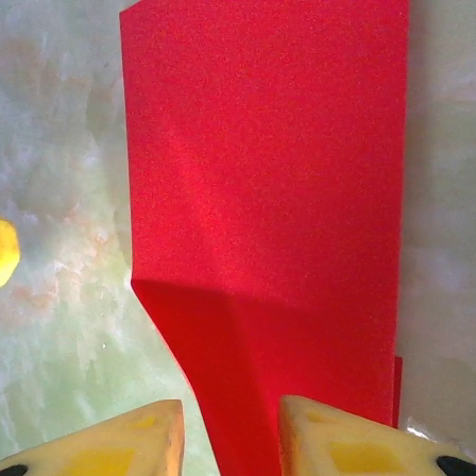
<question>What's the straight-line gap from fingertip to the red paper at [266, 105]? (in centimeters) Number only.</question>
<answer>8.0</answer>
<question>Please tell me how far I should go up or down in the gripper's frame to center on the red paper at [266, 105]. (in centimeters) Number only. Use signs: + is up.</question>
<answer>6.2</answer>
